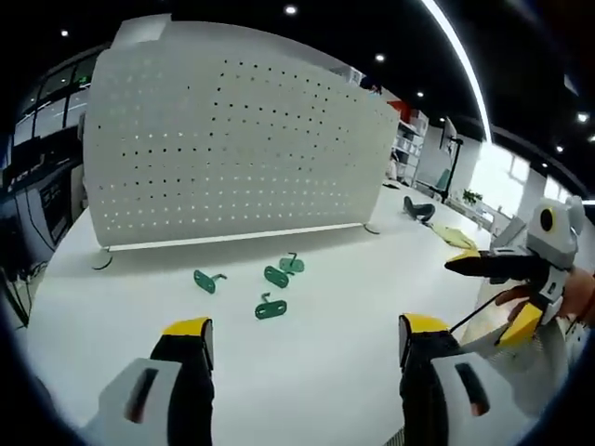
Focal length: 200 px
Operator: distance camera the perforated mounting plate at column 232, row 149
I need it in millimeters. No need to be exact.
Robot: 300 millimeters
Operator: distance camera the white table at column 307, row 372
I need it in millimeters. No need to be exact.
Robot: 178 millimeters
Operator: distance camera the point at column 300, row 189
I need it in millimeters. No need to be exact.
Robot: 413 millimeters
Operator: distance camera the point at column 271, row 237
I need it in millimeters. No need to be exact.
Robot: 426 millimeters
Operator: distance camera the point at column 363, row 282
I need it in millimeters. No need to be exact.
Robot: 347 millimeters
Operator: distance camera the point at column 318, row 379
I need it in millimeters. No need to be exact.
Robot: 171 millimeters
